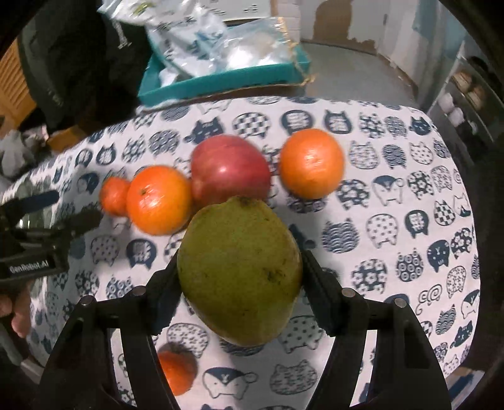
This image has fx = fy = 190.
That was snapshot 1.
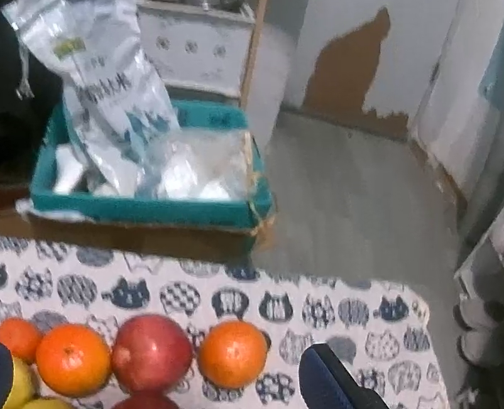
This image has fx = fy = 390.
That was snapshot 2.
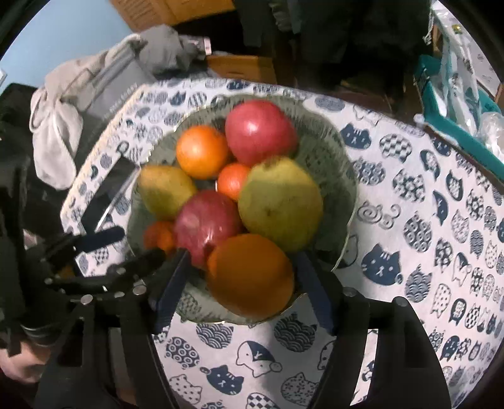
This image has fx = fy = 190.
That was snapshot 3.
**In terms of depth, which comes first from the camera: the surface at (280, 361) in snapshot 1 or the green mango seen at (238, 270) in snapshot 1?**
The green mango seen at (238, 270) in snapshot 1

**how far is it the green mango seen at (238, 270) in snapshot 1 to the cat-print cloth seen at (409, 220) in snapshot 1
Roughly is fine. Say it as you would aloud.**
Two hundred six millimetres

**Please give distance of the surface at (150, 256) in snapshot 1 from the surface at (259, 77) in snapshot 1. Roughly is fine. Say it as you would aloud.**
Three hundred forty-four millimetres

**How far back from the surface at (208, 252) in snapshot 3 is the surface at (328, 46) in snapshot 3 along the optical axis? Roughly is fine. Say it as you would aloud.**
One hundred twenty-nine millimetres

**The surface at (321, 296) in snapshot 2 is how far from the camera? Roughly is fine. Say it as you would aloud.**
Four hundred twenty-nine millimetres

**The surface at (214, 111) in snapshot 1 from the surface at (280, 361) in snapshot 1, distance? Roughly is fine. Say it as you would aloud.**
Two hundred seventy-two millimetres

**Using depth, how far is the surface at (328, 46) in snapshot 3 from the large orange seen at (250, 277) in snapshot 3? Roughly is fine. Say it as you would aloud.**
Four hundred fifty millimetres

